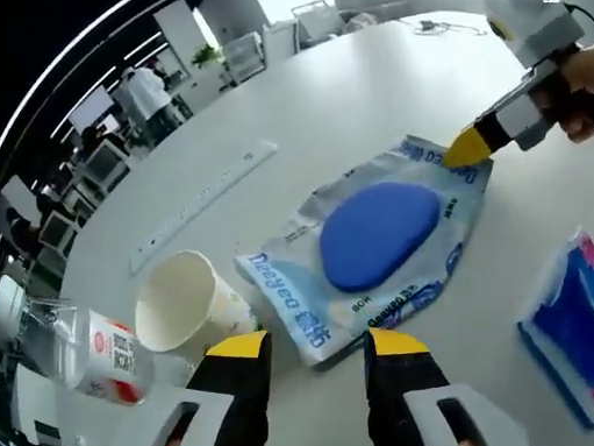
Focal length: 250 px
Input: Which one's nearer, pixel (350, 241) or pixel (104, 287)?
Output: Pixel (350, 241)
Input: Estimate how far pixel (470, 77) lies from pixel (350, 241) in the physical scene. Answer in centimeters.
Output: 39.1 cm
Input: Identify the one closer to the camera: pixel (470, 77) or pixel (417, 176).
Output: Pixel (417, 176)
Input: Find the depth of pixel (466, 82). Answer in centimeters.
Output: 29.0 cm
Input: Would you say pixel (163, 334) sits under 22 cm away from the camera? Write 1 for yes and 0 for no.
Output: 1
